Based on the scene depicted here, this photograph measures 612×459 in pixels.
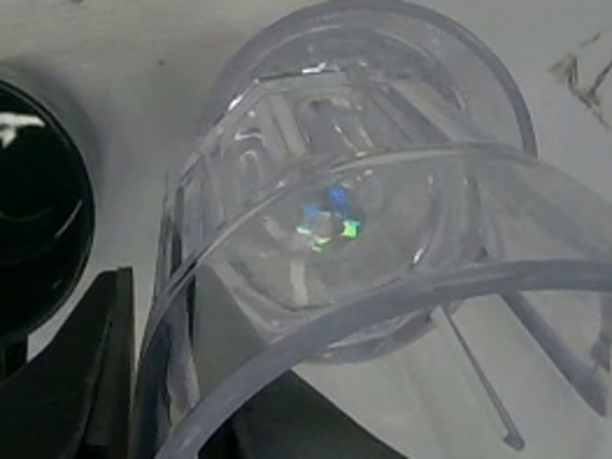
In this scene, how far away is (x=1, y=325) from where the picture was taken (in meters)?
0.29

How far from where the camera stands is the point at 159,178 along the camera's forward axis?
1.181ft

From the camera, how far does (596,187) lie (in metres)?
0.39

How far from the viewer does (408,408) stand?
0.39 m

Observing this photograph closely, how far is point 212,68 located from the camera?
1.157ft

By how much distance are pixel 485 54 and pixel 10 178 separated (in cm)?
18.9

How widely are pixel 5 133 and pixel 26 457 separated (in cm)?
29.2

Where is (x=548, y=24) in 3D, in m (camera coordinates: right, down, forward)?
(0.094, -0.081, 0.368)

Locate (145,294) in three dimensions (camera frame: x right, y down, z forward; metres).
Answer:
(-0.021, 0.008, 0.116)

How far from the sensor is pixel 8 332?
11.01 inches

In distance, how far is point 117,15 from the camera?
34.2 centimetres

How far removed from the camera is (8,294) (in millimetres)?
313

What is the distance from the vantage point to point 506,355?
38.2cm

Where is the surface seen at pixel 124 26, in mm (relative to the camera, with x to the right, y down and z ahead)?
(-70, -78, 343)
